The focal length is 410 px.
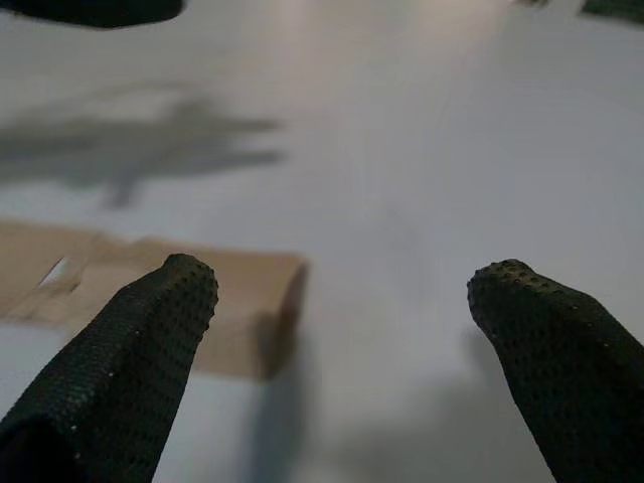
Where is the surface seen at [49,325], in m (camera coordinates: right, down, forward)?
(-0.103, 0.034, 0.155)

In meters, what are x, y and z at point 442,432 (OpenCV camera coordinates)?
(0.036, 0.058, 0.120)

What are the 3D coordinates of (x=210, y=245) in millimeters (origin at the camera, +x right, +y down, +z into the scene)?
(-48, 3, 181)

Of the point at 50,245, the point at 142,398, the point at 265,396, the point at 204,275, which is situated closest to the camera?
the point at 142,398

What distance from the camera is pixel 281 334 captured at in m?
0.150

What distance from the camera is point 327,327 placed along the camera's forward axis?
15.2 centimetres

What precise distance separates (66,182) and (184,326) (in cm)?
17.6

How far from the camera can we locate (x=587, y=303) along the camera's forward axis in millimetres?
71

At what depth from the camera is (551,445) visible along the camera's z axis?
0.072 meters

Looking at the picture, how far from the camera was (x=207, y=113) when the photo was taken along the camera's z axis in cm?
27.5

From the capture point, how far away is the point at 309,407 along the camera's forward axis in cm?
13.2

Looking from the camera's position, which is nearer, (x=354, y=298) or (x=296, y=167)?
(x=354, y=298)

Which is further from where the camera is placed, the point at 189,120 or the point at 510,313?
the point at 189,120

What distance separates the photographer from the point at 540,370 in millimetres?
78

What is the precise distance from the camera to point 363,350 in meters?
0.145

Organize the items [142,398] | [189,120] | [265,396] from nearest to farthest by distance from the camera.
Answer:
[142,398] → [265,396] → [189,120]

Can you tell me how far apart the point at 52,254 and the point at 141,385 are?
14.4 cm

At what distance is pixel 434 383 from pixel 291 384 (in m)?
0.047

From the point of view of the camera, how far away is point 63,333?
0.502 ft

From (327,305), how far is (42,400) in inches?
4.41

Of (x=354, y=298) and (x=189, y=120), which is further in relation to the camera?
(x=189, y=120)

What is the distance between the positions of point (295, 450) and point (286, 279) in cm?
6.5
